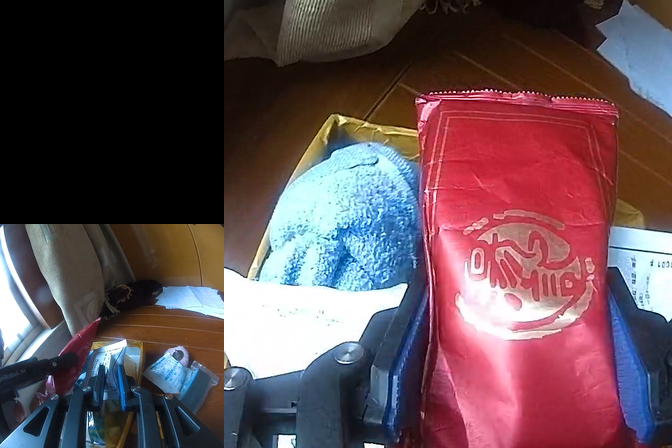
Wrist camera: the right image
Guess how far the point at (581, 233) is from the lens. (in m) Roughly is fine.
It's 0.11 m away.

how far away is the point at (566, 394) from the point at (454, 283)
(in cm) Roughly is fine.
Roughly 4 cm in a straight line.

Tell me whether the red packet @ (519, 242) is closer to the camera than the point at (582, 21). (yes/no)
yes

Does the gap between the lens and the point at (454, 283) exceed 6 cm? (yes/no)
yes

